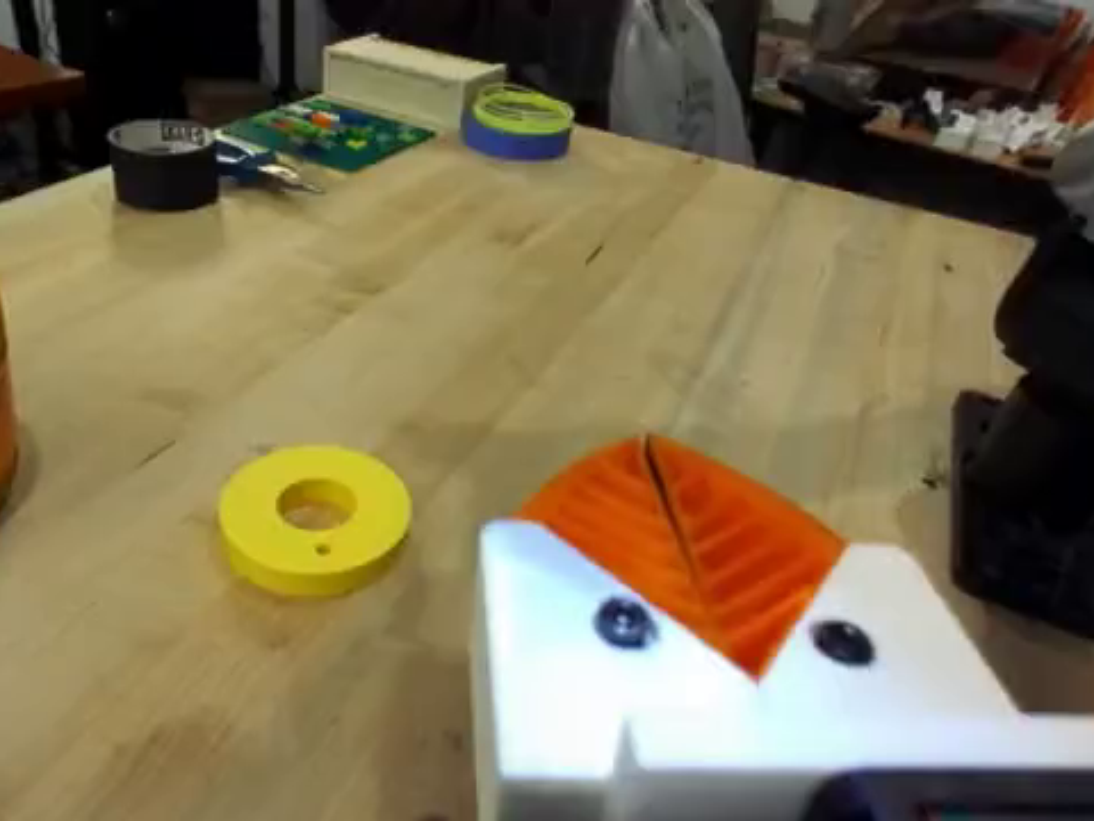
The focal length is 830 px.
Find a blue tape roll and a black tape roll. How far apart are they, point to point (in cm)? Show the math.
Blue tape roll: pixel (511, 147), depth ≈ 85.9 cm
Black tape roll: pixel (162, 149), depth ≈ 66.3 cm
Offset in the image plane ≈ 30.2 cm
Depth offset = 85.9 - 66.3 = 19.6 cm
Straight-line distance = √(offset in the image plane² + depth offset²) = √(30.2² + 19.6²) = 36.0 cm
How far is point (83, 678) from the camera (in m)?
0.32
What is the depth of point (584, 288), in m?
0.64
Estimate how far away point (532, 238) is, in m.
0.70
